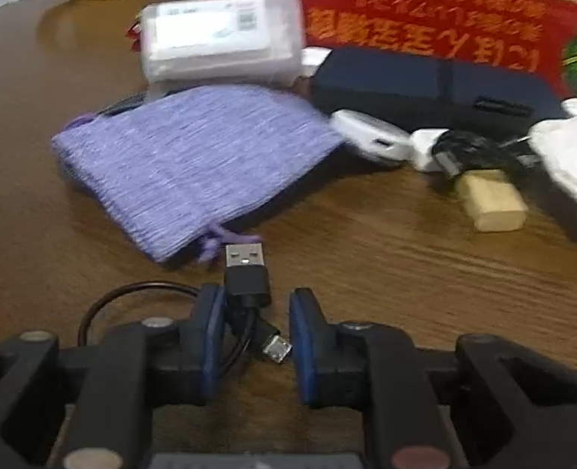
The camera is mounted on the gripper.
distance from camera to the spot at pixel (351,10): 0.34 metres
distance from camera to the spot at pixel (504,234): 0.23 metres
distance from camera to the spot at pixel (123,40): 0.40 metres
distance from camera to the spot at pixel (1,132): 0.29 metres
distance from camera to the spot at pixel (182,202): 0.21 metres
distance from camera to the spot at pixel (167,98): 0.26 metres
